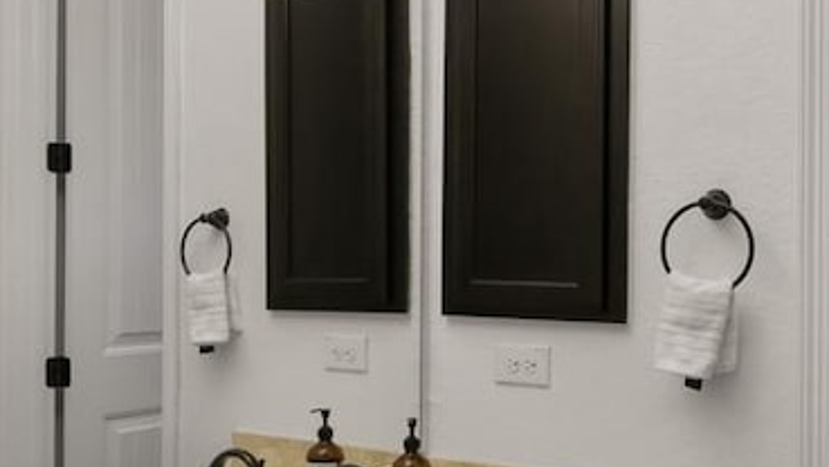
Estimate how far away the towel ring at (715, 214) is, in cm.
177.0
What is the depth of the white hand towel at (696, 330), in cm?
173.1
